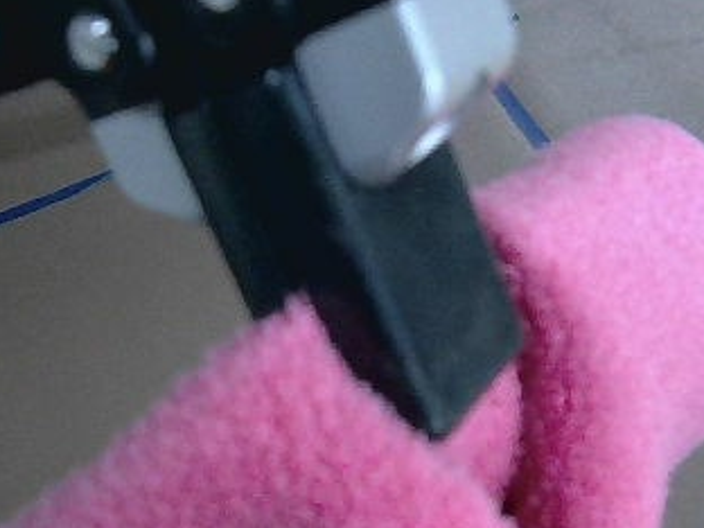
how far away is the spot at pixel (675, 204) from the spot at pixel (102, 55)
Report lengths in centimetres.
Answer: About 8.3 centimetres.
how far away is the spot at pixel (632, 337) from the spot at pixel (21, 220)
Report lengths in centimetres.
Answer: About 52.4 centimetres.
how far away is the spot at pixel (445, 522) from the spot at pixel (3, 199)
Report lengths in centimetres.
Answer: About 54.9 centimetres.
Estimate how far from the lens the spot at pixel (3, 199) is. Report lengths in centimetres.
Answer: About 61.4 centimetres.
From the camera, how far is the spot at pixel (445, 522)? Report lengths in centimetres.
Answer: About 11.2 centimetres.
